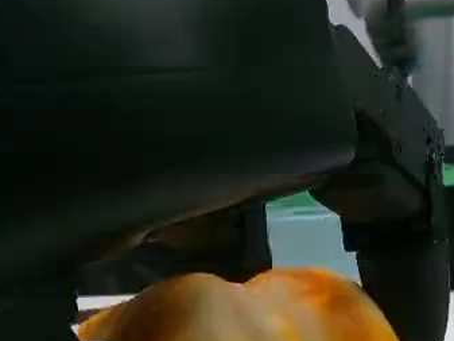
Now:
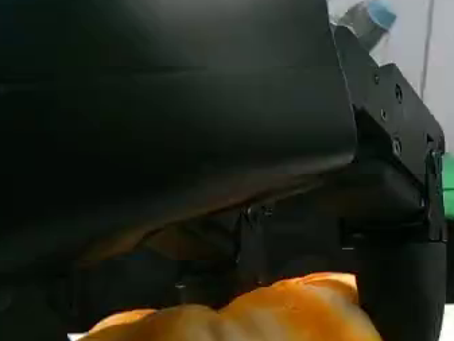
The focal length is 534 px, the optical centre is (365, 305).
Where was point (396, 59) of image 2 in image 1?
out of view
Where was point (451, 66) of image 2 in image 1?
out of view
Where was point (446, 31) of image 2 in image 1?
out of view
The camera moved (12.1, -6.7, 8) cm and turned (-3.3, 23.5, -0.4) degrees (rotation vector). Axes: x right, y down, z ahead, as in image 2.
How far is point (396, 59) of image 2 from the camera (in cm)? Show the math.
Same point in image 1: out of view, so can't triangulate
Depth by eye ~ 203.6 cm
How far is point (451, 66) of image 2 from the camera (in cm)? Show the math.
Same point in image 1: out of view, so can't triangulate
Depth by eye ~ 209.0 cm
